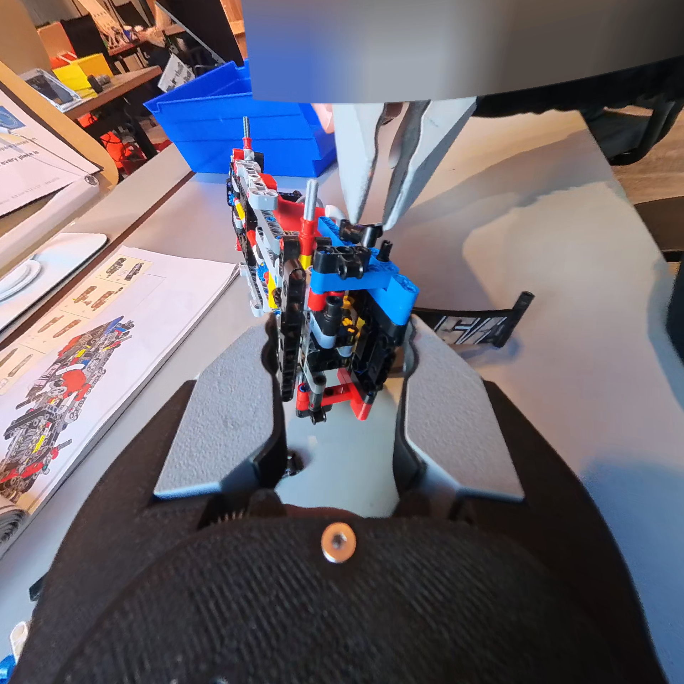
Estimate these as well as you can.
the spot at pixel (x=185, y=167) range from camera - 0.53 metres
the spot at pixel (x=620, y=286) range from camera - 0.21 metres
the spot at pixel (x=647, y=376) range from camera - 0.17 metres
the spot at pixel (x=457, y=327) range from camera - 0.17 metres
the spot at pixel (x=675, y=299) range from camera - 0.19 metres
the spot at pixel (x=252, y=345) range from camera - 0.11 metres
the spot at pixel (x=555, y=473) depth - 0.06 metres
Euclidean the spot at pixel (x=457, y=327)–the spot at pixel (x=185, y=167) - 0.60 metres
